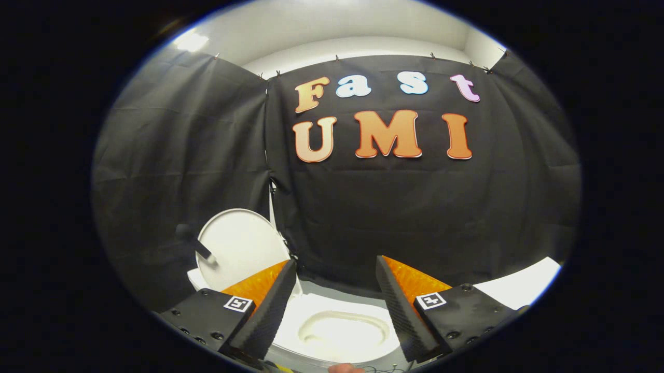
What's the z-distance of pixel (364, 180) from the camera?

About 97.3 cm from the camera.

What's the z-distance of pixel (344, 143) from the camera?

About 99.4 cm from the camera.

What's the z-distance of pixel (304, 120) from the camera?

About 109.0 cm from the camera.

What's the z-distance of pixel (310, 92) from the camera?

About 102.9 cm from the camera.

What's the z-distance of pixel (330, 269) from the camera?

About 120.8 cm from the camera.

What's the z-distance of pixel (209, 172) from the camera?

About 81.0 cm from the camera.

